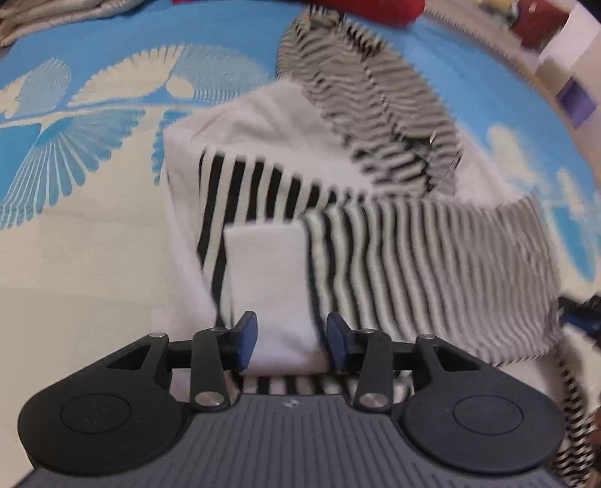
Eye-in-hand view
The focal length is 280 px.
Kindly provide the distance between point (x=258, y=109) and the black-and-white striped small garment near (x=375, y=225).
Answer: 15.9 centimeters
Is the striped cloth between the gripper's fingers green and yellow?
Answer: No, it's black and white.
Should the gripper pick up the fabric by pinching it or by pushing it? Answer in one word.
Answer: Pinching
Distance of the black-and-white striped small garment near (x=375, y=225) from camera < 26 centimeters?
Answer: yes
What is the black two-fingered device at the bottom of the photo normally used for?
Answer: It is used to grasp and move objects.
